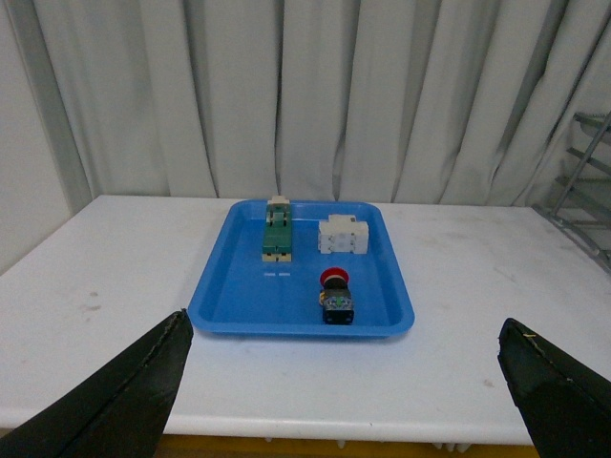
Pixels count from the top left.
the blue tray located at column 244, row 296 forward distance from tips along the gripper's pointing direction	328 mm
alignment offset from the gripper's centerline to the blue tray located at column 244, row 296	left: 90 mm, down: 261 mm
